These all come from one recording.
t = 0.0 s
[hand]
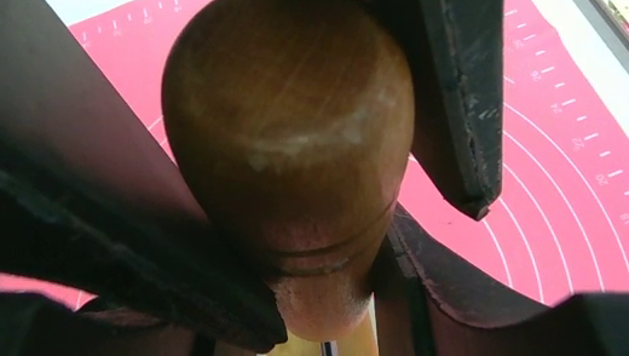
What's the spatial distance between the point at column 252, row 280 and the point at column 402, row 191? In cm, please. 17.7
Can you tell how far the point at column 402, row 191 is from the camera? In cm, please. 24.2
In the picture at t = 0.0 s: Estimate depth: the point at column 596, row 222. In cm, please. 22.2
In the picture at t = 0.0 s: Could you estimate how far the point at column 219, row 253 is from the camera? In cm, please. 6.5
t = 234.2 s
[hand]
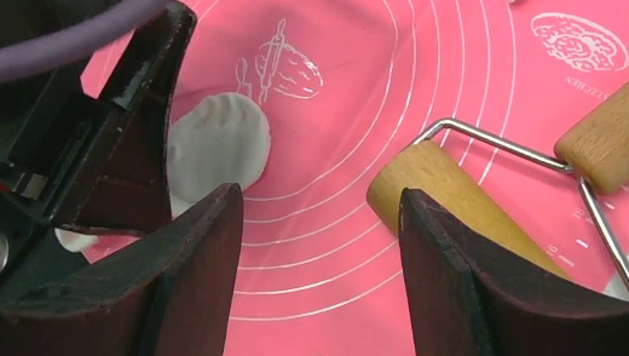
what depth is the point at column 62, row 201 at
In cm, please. 19.9
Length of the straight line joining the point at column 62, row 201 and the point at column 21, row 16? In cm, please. 6.8
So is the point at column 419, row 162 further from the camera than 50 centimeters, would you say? no
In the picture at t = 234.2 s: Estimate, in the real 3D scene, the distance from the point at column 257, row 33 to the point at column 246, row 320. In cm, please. 16.0
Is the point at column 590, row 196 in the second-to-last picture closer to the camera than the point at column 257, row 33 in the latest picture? yes
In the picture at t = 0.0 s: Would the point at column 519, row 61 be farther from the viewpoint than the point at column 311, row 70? yes
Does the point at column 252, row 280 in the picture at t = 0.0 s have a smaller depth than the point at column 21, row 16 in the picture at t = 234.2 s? yes
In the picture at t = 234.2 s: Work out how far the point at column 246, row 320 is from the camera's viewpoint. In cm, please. 26.7
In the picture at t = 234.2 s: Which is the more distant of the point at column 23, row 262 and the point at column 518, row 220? point at column 23, row 262
